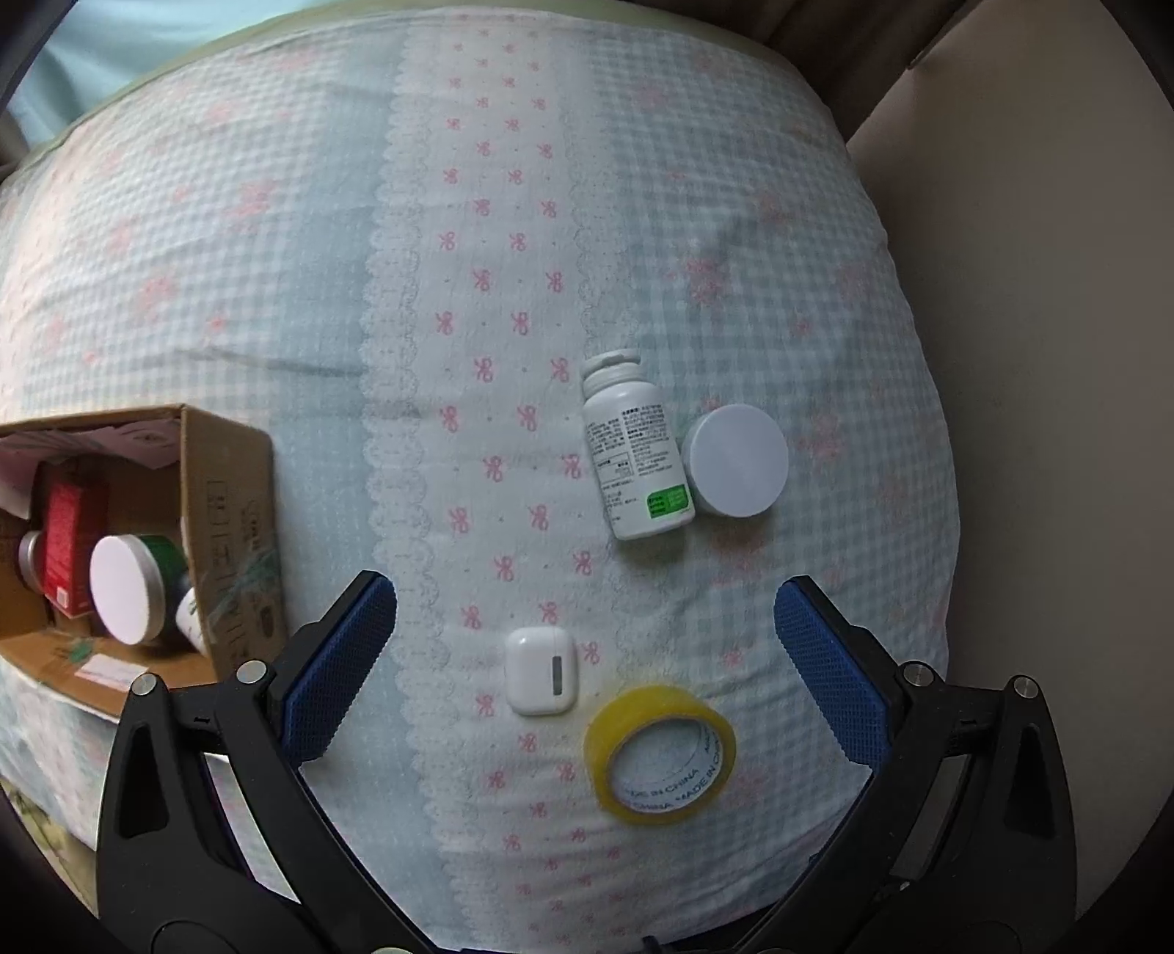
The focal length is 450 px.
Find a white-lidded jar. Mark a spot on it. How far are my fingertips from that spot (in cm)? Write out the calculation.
Where the fingertips would meet: pixel (585, 568), depth ≈ 13.1 cm
White-lidded jar: pixel (736, 461), depth ≈ 25.8 cm
Ahead = object depth - fingertip depth = 25.8 - 13.1 = 12.7 cm
Right of the fingertips ≈ 8.9 cm
Down from the fingertips ≈ -2.8 cm
Distance = √(ahead² + right² + down²) = √(12.7² + 8.9² + (-2.8)²) = 15.8 cm
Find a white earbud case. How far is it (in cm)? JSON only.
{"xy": [541, 670], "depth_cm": 24.5}
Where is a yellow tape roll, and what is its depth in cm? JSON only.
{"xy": [659, 754], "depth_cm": 26.2}
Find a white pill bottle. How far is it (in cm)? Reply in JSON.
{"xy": [635, 452], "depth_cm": 24.2}
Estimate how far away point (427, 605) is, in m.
0.250
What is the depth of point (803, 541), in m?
0.303
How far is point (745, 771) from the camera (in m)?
0.269
